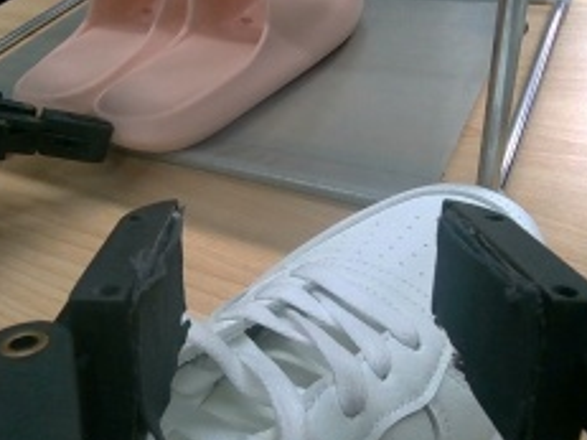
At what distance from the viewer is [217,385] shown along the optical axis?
0.17 meters

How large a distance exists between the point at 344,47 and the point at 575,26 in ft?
0.54

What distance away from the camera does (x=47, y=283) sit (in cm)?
28.8

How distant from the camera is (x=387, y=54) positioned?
0.40 m

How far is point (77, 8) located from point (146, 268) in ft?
1.91

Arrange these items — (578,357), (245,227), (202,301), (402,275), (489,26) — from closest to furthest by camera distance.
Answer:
(578,357) < (402,275) < (202,301) < (245,227) < (489,26)

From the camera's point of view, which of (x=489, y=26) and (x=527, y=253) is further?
(x=489, y=26)

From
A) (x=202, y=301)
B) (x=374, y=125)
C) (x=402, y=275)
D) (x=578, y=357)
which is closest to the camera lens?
(x=578, y=357)

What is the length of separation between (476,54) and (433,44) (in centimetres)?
3.3

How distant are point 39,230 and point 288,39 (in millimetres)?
202

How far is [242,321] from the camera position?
0.501 ft

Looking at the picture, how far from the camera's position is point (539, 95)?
1.143 feet

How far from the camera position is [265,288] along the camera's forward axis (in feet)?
0.56

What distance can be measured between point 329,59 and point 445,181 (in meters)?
0.16

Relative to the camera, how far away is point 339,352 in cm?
14.3

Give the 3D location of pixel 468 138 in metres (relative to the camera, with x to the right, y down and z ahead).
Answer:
(0.101, -0.047, 0.325)

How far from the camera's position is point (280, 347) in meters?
0.16

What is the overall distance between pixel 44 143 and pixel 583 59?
34.0cm

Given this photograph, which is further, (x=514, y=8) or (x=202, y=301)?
(x=202, y=301)

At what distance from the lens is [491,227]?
0.09 m

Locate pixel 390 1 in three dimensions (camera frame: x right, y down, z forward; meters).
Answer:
(0.080, -0.183, 0.462)

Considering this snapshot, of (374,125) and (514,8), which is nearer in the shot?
(514,8)

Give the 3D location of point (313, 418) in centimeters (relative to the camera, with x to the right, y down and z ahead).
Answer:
(0.4, 4.4, 12.3)
